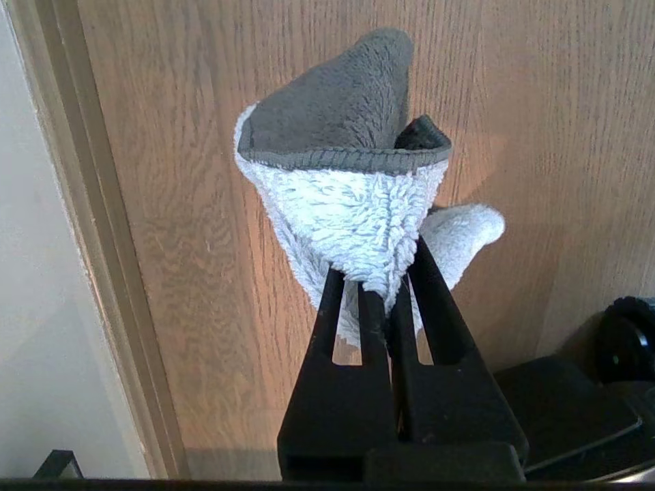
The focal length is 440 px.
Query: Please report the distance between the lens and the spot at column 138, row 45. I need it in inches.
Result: It's roughly 16.5in from the lens.
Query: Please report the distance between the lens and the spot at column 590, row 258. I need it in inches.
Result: It's roughly 20.0in from the lens.
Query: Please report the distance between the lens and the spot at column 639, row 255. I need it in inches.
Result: It's roughly 19.8in from the lens.
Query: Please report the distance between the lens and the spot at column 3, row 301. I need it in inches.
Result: It's roughly 13.8in from the lens.
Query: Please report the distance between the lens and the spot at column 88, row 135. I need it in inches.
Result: It's roughly 16.6in from the lens.
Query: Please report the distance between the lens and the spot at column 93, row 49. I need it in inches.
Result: It's roughly 16.6in from the lens.
